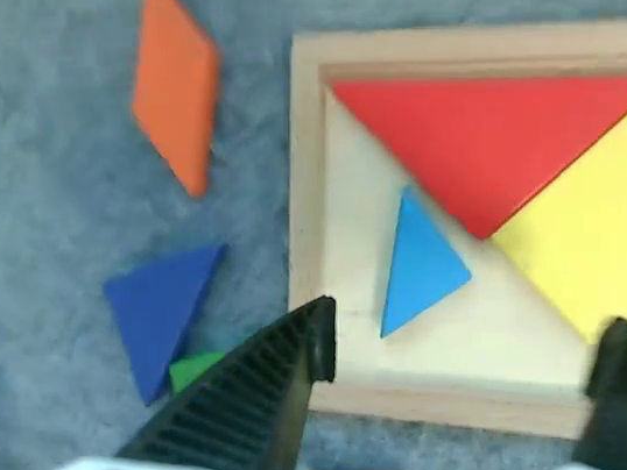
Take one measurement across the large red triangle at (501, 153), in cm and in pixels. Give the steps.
Real size ≈ 4.1 cm
Endpoints: (499, 79), (504, 222)
Size in pixels = sqrt((504 - 499)^2 + (222 - 79)^2) = 143 px
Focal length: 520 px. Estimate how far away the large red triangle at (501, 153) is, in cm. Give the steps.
Distance = focal length * real size / size in pixels = 520 * 4.1 / 143 = 14.9 cm
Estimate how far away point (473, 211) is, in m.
0.154
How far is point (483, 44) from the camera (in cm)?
15.3
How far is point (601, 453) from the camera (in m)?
0.079
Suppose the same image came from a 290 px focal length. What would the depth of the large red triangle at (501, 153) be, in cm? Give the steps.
Distance = focal length * real size / size in pixels = 290 * 4.1 / 143 = 8.3 cm
